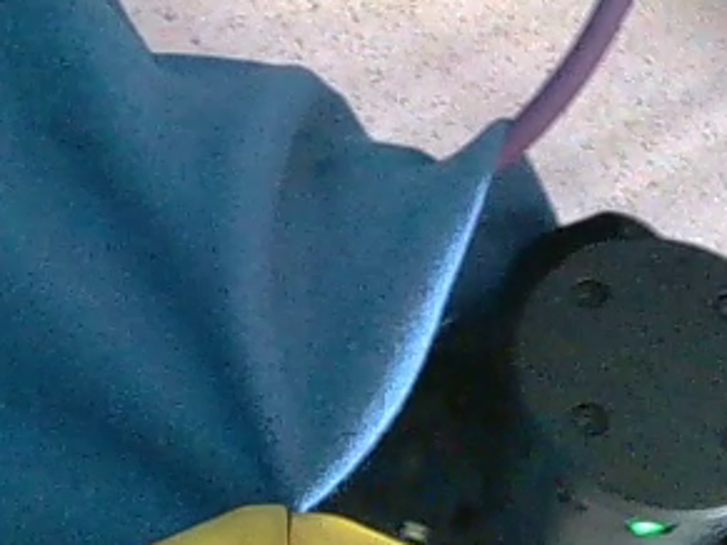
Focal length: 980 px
[request] How far do you reckon pixel (630, 43) is from pixel (708, 303)?
Options: 0.237 m | 0.129 m | 0.794 m | 0.434 m
[reply] 0.434 m
[request] For this photo, is pixel (630, 43) or pixel (708, 303) closer to the camera?
Options: pixel (630, 43) | pixel (708, 303)
[reply] pixel (708, 303)
[request] Please compare pixel (655, 68) and pixel (673, 351) and say which is nearer to the camera.
Options: pixel (655, 68) | pixel (673, 351)
[reply] pixel (673, 351)
[request] Distance between pixel (603, 168) and pixel (655, 68) please
Options: 0.061 m | 0.097 m | 0.038 m
[reply] 0.097 m
